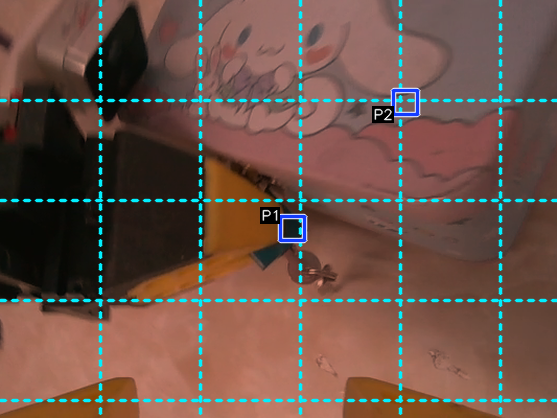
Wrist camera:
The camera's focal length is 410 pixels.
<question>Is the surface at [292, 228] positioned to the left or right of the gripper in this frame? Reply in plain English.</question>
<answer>The surface at [292, 228] is positioned to the gripper's right.</answer>
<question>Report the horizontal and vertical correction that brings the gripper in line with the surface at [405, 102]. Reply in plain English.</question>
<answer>Getting the TCP in line with the surface at [405, 102] takes 1.8 inches right and 2.3 inches up.</answer>
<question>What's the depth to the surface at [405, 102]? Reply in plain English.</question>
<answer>The camera's distance to the surface at [405, 102] comes out to 4.5 inches.</answer>
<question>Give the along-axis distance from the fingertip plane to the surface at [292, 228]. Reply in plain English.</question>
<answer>Counting only the direction the gripper points, the surface at [292, 228] is ahead of the jaw tips by 3.3 inches.</answer>
